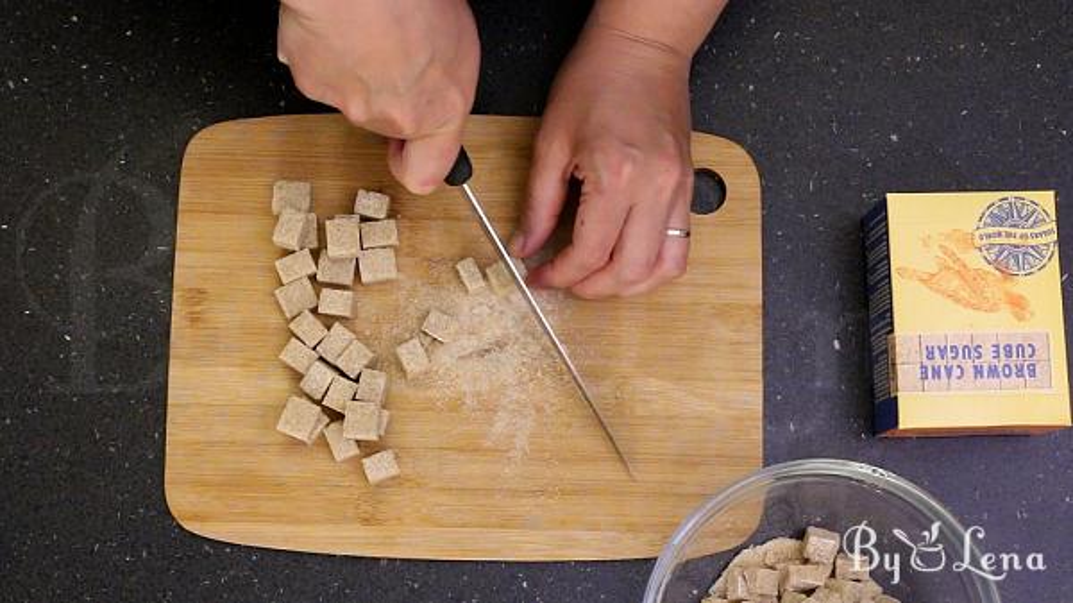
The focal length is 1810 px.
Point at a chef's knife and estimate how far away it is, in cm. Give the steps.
Position in the image: (519, 281)
Endpoints: (455, 160), (633, 475)
Apparent size = √((633 − 455)² + (475 − 160)²) = 362 px
Real size ≈ 20.3 cm
Depth = focal length × real size ÷ apparent size = 1810 × 20.3 ÷ 362 = 101.5 cm
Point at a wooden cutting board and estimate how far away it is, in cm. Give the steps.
Position in the image: (433, 437)
Endpoints: (176, 330), (760, 410)
Apparent size = √((760 − 176)² + (410 − 330)²) = 589 px
Real size ≈ 35.0 cm
Depth = focal length × real size ÷ apparent size = 1810 × 35.0 ÷ 589 = 107.6 cm
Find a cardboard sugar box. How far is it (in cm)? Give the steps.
Position in the image: (966, 314)
Endpoints: (955, 194), (977, 432)
Apparent size = √((977 − 955)² + (432 − 194)²) = 239 px
Real size ≈ 13.6 cm
Depth = focal length × real size ÷ apparent size = 1810 × 13.6 ÷ 239 = 103.0 cm
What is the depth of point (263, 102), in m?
1.11
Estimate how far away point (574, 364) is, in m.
1.08
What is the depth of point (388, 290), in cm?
108.6
